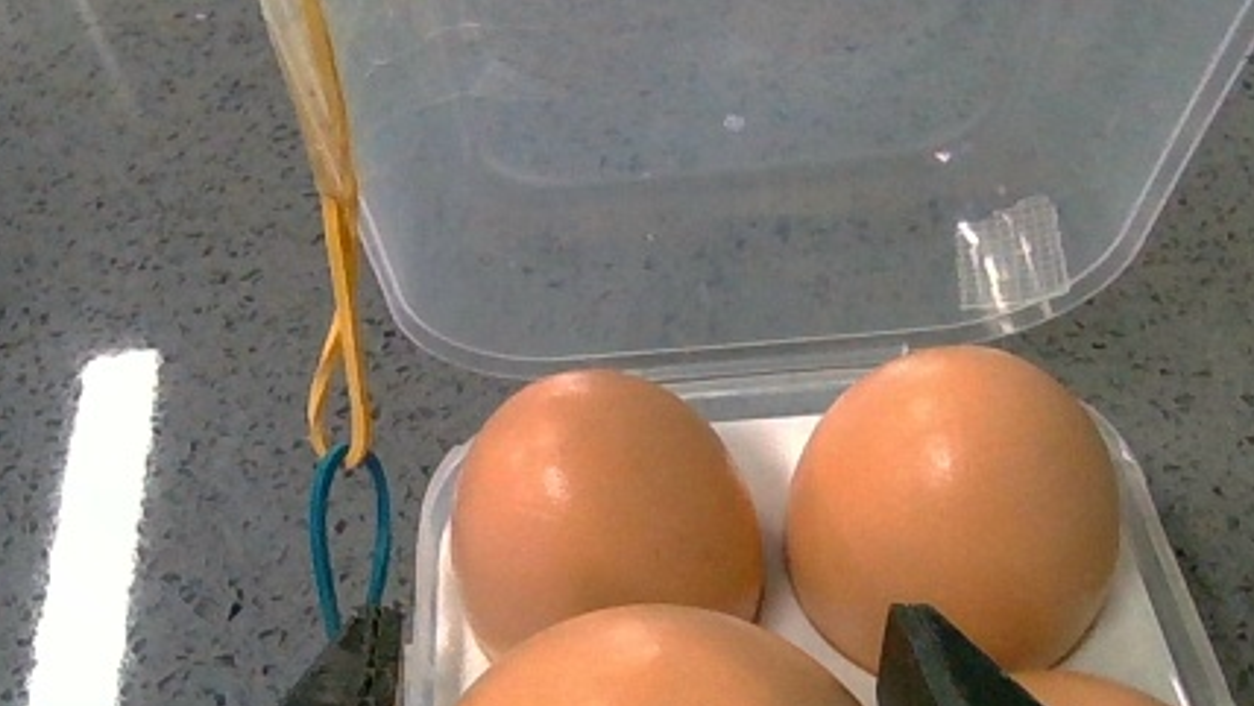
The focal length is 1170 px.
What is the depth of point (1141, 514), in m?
0.151
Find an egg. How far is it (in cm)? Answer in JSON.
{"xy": [953, 487], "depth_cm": 13.7}
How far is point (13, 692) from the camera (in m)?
0.200
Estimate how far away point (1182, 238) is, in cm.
23.2
